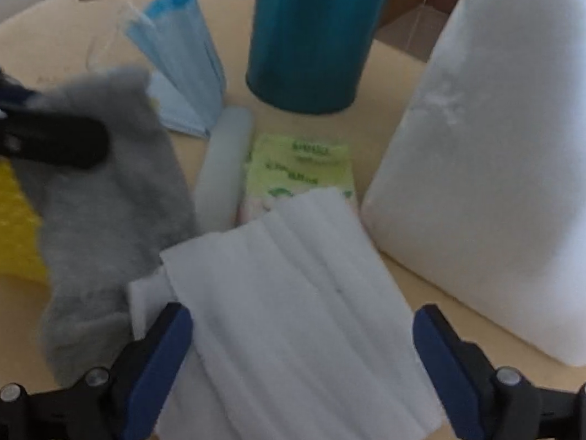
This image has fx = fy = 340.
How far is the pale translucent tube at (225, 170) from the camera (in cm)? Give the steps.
True size ≈ 2.1 cm
Endpoints: (201, 166), (245, 174)
Size in the image = √((245 - 201)² + (174 - 166)²) = 45 px
Depth = focal length × true size / size in the image = 340 × 2.1 / 45 = 15.9 cm
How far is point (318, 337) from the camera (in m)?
0.11
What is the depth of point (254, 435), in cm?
9.0
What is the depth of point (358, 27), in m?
0.15
